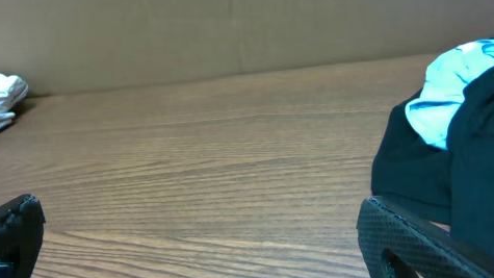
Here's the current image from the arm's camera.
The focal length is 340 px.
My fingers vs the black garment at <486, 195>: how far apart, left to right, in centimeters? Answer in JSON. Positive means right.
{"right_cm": 22.7}
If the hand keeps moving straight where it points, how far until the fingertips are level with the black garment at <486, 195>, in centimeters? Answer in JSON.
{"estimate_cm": 13.7}
